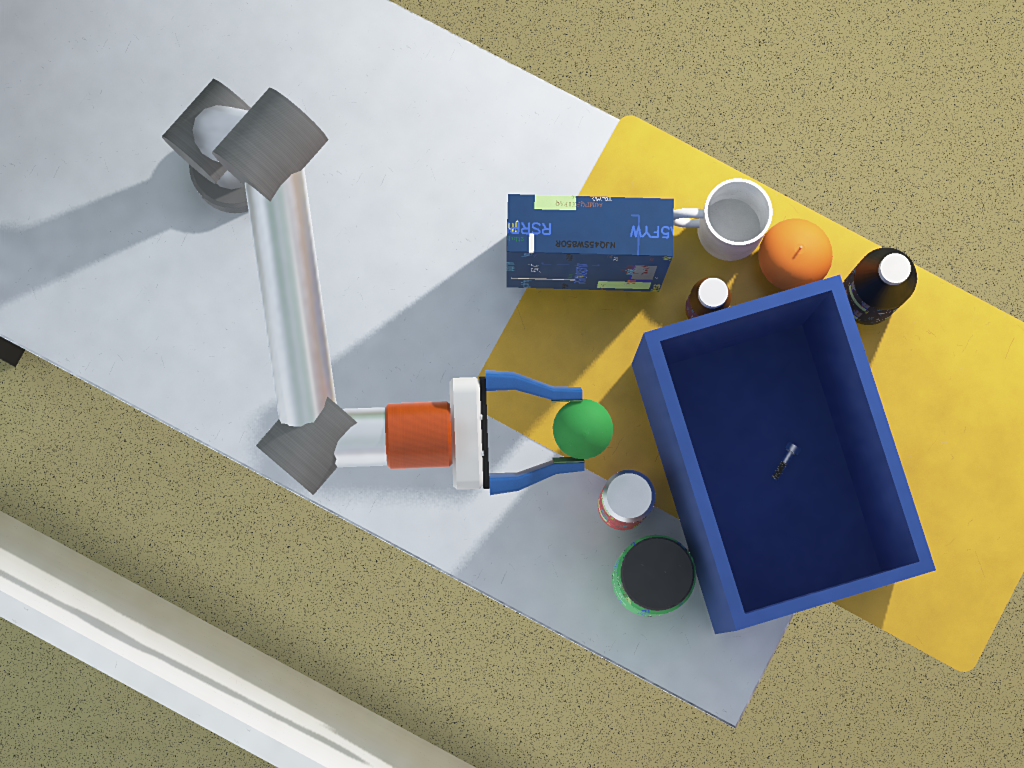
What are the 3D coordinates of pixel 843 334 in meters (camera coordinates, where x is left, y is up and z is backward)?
(-0.324, 0.048, -2.111)

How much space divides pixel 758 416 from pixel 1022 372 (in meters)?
0.29

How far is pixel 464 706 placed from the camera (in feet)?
10.34

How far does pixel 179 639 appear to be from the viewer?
2.50m

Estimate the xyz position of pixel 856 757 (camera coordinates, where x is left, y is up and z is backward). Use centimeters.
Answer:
(-50.0, -54.3, -314.2)

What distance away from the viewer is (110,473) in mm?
3196

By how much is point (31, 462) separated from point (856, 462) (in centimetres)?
143.4

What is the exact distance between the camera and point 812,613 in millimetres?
3169

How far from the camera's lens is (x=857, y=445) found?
7.245 ft

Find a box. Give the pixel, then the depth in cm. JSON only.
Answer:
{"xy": [588, 242], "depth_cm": 212.9}

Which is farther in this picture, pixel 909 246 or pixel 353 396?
pixel 909 246

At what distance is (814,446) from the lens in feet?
7.55

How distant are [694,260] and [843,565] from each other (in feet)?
1.19

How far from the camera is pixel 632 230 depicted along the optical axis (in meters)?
2.13

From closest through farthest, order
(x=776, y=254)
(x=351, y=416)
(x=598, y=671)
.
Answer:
(x=351, y=416), (x=776, y=254), (x=598, y=671)

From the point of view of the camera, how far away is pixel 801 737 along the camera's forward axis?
10.321ft

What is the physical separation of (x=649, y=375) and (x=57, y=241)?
0.67 m

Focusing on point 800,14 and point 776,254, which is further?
point 800,14
